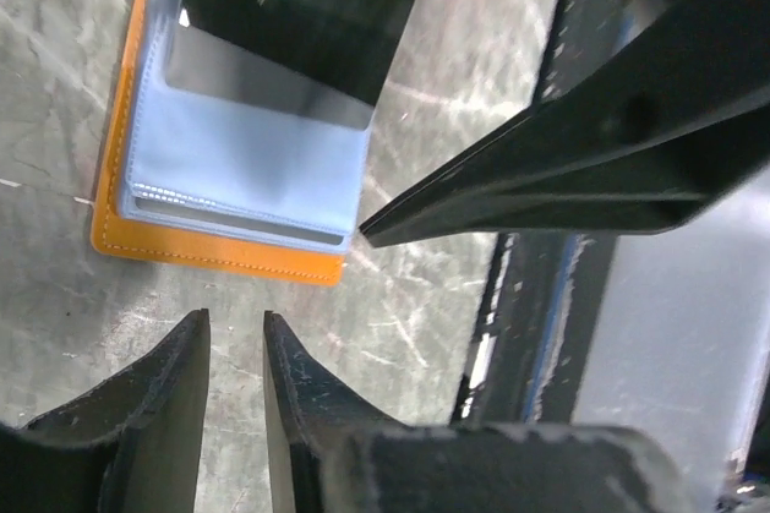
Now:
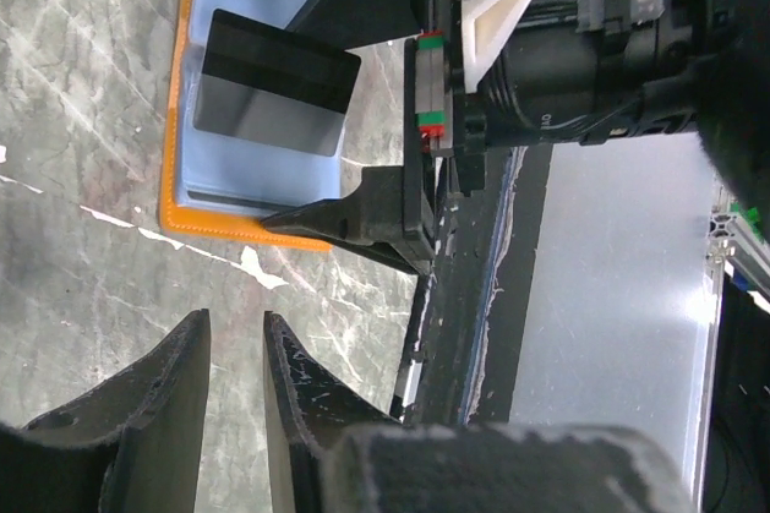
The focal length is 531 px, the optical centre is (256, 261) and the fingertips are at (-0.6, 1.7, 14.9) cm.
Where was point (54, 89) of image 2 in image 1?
[20, 30]
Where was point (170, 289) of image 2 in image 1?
[202, 293]
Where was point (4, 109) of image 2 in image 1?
out of view
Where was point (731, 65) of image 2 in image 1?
out of view
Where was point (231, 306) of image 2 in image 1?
[278, 302]
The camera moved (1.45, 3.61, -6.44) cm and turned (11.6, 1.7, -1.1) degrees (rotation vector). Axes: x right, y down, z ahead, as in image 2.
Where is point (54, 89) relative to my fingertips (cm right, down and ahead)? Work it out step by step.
Same point in image 1: (20, 30)
Lens distortion: small
Corrected for the turn = (20, 30) rotated by (-11.6, -1.7, 1.1) degrees = (20, 143)
Disparity in y = 143 - 89 = 54 px
Pixels from centre = 143 - 261 = -118 px
Depth = (focal length × move down - pixels from centre × move ahead) / disparity = (531 × 3.61 - (-118) × (-6.44)) / 54 = (1916.91 - 759.92) / 54 = 1156.99 / 54 = 21.4 cm
Right of the camera = (x - centre x) × depth / focal length = (54 - 256) × 21.4 / 531 = -8.1 cm
Down from the camera = (y - centre y) × depth / focal length = (89 - 261) × 21.4 / 531 = -6.9 cm
Offset = (right, down, depth) - fingertips = (-8.1, -6.9, 21.4) - (-0.6, 1.7, 14.9) = (-7.5, -8.6, 6.5) cm
Is that point where the fingertips would close? no
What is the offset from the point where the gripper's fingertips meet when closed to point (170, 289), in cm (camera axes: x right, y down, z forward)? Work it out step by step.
Same point in image 1: (202, 293)
Lens distortion: small
Corrected for the turn = (202, 293) rotated by (-11.6, -1.7, 1.1) degrees = (182, 403)
Disparity in y = 403 - 289 = 114 px
Pixels from centre = 403 - 261 = 142 px
Depth = (focal length × move down - pixels from centre × move ahead) / disparity = (531 × 3.61 - 142 × (-6.44)) / 114 = (1916.91 - (-914.48)) / 114 = 2831.39 / 114 = 24.8 cm
Right of the camera = (x - centre x) × depth / focal length = (170 - 256) × 24.8 / 531 = -4.0 cm
Down from the camera = (y - centre y) × depth / focal length = (289 - 261) × 24.8 / 531 = 1.3 cm
Offset = (right, down, depth) - fingertips = (-4.0, 1.3, 24.8) - (-0.6, 1.7, 14.9) = (-3.4, -0.4, 9.9) cm
Is that point where the fingertips would close? no
